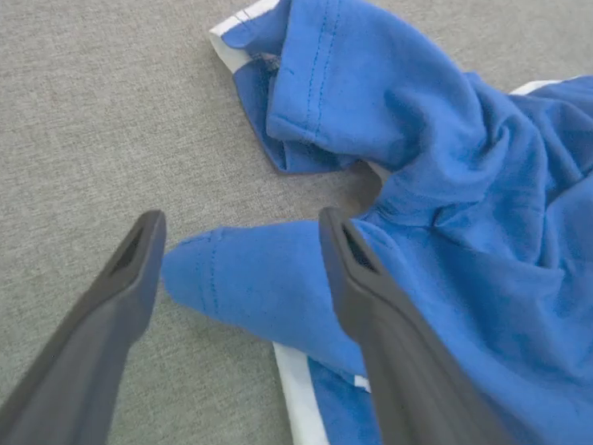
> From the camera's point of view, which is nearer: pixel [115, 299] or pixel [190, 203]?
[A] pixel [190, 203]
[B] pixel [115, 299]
B
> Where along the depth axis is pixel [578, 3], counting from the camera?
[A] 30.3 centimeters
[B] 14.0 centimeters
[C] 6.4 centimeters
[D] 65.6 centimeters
A
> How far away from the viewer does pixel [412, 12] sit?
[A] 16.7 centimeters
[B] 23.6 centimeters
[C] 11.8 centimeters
B
